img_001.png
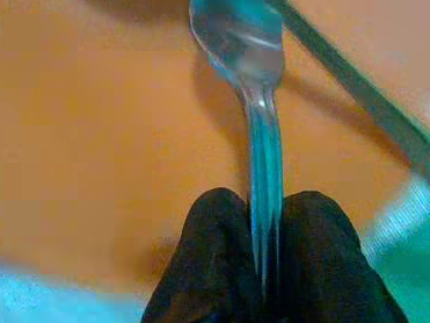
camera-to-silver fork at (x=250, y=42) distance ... 11.4 cm
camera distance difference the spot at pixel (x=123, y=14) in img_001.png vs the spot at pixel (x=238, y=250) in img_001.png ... 3.9 cm
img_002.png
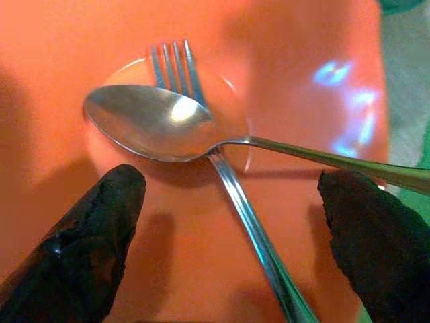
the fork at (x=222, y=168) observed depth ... 12.3 cm
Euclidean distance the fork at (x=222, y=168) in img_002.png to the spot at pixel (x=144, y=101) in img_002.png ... 4.6 cm
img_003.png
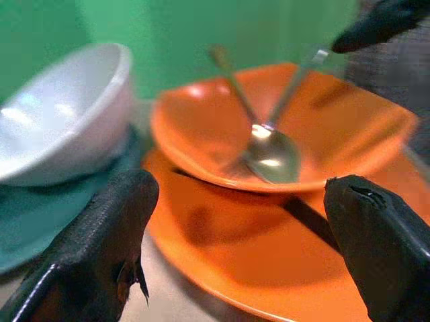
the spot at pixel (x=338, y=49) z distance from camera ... 18.7 cm
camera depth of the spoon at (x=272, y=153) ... 21.9 cm
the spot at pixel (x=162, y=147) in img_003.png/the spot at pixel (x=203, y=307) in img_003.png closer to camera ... the spot at pixel (x=203, y=307) in img_003.png
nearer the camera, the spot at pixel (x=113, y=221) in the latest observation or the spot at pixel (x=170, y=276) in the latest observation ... the spot at pixel (x=113, y=221) in the latest observation
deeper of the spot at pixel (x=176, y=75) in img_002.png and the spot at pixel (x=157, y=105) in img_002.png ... the spot at pixel (x=176, y=75) in img_002.png
